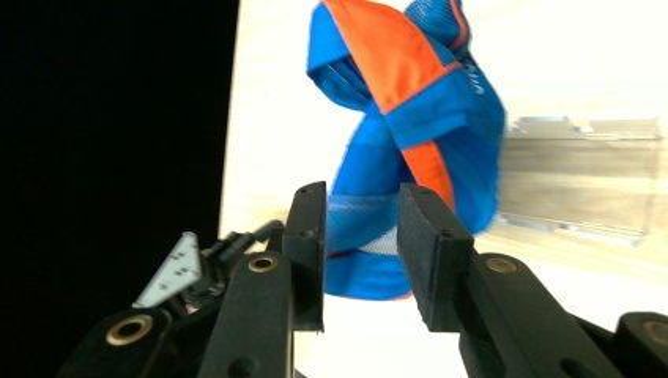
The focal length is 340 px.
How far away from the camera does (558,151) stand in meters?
0.25

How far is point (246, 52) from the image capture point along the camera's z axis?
0.59 metres

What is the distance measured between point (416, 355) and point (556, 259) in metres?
0.16

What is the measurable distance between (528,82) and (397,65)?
0.18 metres

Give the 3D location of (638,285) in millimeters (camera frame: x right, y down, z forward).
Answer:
(195, 62, 217)

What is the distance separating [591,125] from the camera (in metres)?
0.24

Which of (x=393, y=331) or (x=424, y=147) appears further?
(x=393, y=331)

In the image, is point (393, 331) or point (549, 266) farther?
point (393, 331)

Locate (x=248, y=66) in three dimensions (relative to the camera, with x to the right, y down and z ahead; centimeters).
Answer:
(-14.7, -21.0, 59.0)

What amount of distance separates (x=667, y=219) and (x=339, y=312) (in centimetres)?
30.7

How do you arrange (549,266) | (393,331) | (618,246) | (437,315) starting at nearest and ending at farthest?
(437,315) → (618,246) → (549,266) → (393,331)

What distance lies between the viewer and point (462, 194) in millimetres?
184

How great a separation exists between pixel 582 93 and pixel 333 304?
32.5 cm

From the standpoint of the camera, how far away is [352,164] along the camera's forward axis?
0.614ft

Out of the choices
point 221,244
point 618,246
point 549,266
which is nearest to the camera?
point 618,246

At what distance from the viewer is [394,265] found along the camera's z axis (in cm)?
23.2

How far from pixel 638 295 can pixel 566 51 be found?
17.6 cm

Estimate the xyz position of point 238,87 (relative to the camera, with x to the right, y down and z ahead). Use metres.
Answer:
(-0.169, -0.181, 0.611)

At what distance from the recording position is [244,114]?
0.59 metres

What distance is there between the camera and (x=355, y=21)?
14.8 cm

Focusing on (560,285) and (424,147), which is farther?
(560,285)

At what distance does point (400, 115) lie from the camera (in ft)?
0.50

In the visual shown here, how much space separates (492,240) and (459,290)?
0.769ft
